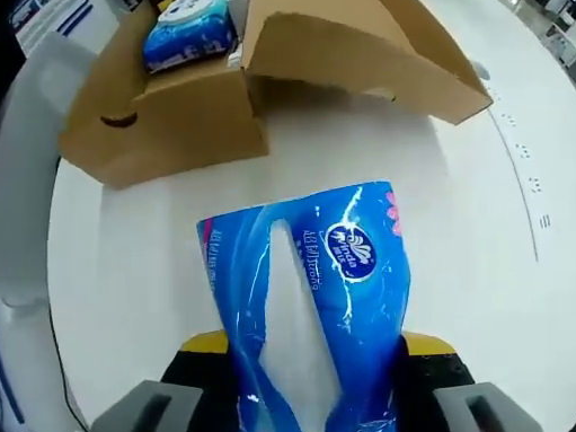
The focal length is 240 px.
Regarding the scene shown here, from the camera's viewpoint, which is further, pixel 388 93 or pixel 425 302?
pixel 425 302

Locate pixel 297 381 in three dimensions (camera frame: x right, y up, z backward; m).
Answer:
(0.002, -0.059, -0.070)

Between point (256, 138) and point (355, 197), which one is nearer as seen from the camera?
point (355, 197)

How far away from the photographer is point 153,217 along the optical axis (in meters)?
0.174

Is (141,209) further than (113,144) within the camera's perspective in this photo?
Yes

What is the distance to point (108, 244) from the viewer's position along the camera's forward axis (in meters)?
0.174

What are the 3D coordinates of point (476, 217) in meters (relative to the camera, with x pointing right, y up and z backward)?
(0.155, 0.001, -0.152)

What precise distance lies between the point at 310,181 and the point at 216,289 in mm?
110

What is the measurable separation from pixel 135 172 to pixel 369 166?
0.608 feet

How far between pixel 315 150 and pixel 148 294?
0.174 metres

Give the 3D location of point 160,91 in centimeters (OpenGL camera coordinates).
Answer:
(-6.5, 6.2, -9.5)

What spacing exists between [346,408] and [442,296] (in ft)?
0.394

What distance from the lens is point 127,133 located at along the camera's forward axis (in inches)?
4.62

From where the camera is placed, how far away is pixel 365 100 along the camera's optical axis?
18.5 cm

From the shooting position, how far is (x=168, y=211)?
0.174 meters

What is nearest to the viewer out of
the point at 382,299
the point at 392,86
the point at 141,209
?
the point at 382,299

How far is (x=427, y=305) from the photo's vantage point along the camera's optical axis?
5.53 inches

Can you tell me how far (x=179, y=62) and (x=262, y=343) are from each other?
0.277 metres

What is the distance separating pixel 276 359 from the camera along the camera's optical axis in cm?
7.2

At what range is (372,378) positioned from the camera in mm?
68

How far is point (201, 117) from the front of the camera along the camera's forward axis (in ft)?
0.398

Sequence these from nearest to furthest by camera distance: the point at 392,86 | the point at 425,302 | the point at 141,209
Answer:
the point at 392,86
the point at 425,302
the point at 141,209

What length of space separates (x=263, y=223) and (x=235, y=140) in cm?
8.9
